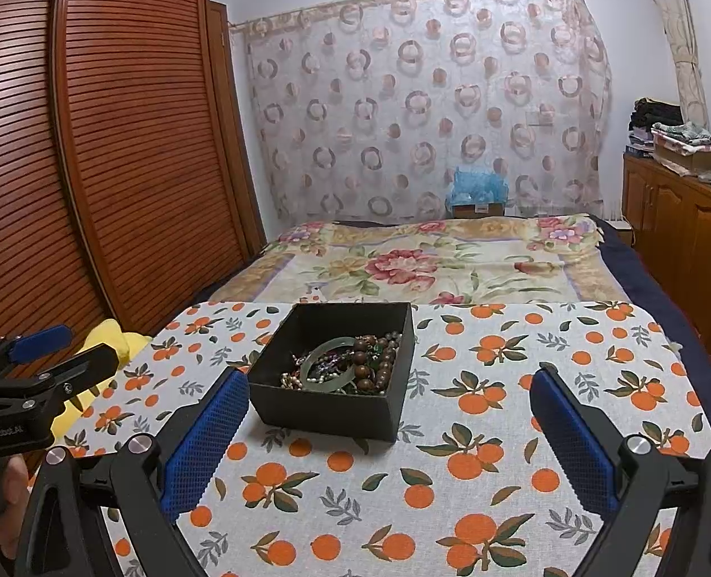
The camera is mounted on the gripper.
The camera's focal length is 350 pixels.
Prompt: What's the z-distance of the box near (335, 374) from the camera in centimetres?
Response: 33.7

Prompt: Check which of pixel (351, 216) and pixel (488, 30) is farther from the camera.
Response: pixel (351, 216)

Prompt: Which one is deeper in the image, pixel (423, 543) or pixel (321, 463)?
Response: pixel (321, 463)

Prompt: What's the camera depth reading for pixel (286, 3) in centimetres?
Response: 170.6

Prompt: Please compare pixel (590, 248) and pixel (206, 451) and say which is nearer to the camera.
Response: pixel (206, 451)

